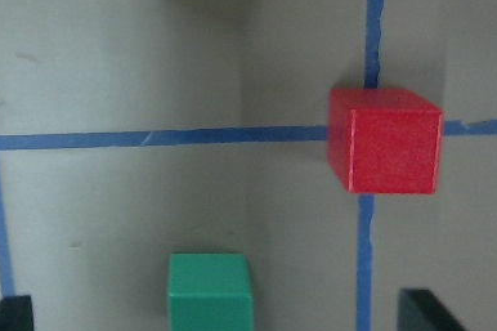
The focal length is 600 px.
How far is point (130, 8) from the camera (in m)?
0.36
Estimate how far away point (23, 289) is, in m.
0.41
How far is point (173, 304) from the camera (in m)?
0.35
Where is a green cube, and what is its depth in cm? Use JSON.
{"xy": [207, 290], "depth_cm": 35.0}
